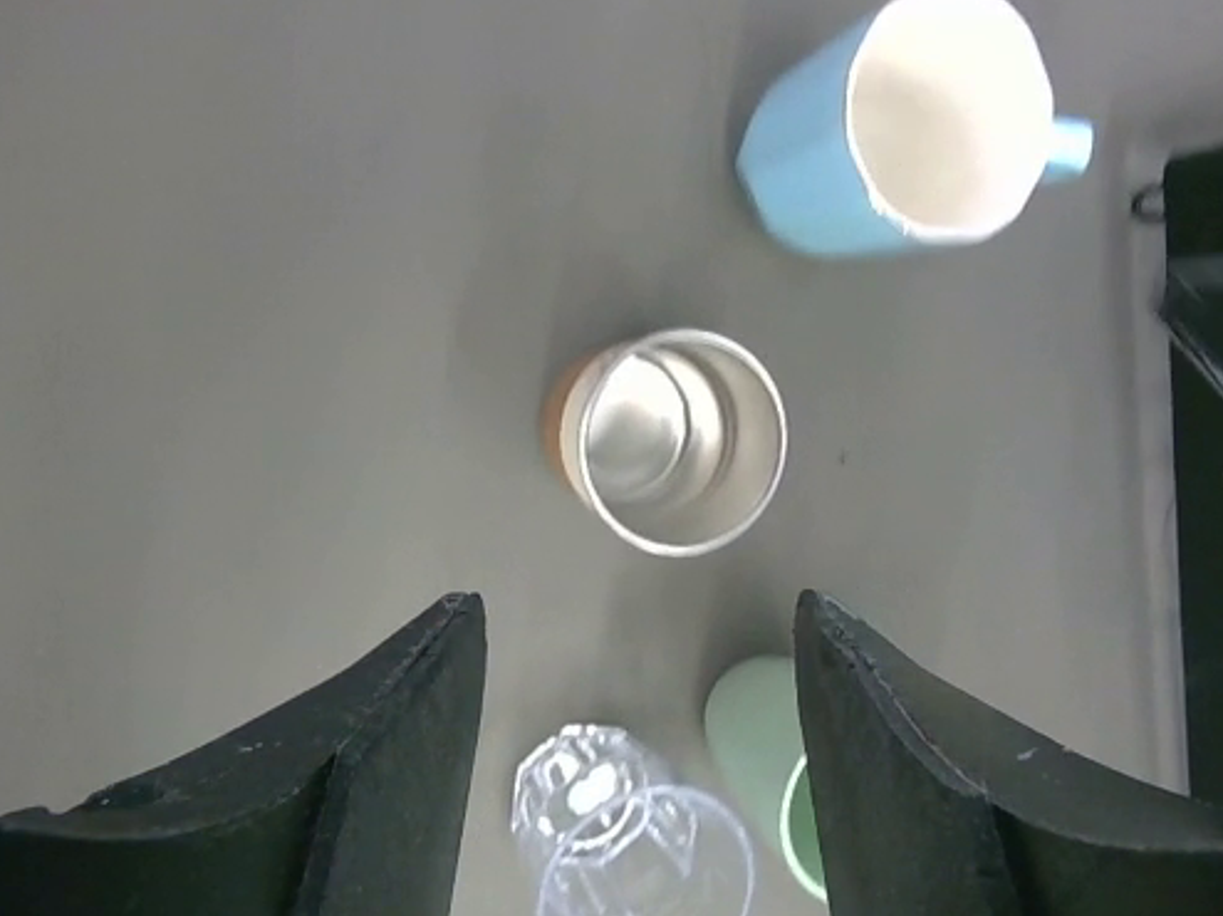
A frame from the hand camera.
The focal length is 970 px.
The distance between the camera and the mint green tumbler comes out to 15.2 inches.
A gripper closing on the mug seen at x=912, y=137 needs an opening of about 4.4 inches.
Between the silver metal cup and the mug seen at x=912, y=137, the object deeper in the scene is the silver metal cup.
